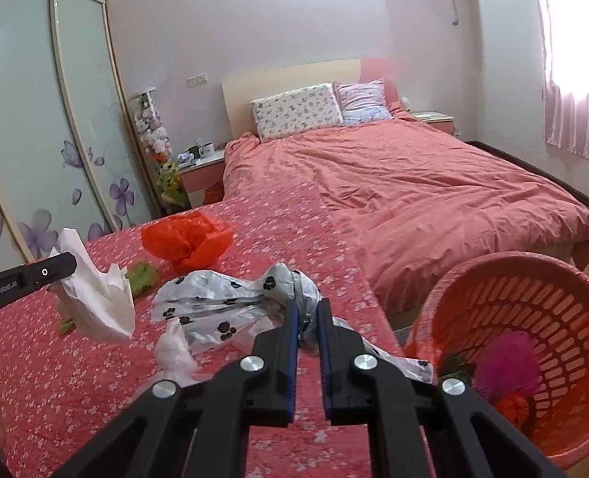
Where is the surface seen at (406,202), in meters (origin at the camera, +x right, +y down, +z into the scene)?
(0.409, -0.136, 0.984)

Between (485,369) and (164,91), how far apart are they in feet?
9.07

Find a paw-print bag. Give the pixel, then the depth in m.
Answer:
(212, 298), 0.141 m

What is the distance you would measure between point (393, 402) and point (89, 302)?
0.775 feet

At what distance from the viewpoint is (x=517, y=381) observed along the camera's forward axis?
30.1 cm

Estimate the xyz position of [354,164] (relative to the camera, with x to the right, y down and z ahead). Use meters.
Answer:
(0.309, -0.392, 1.436)

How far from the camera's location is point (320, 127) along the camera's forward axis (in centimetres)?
214.6

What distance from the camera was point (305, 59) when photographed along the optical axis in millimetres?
2183

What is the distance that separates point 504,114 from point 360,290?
3.15m

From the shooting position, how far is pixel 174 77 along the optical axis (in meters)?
2.08

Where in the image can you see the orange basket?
(588, 306)

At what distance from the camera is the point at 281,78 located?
2159 millimetres

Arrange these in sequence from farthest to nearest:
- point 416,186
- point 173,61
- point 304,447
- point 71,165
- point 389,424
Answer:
point 173,61, point 71,165, point 416,186, point 304,447, point 389,424

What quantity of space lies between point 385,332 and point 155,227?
0.35m

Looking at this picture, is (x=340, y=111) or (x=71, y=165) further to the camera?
(x=340, y=111)

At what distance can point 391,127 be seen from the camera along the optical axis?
1926mm

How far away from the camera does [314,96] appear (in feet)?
7.00

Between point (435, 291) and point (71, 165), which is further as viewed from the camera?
point (71, 165)

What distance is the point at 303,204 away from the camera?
0.52 meters
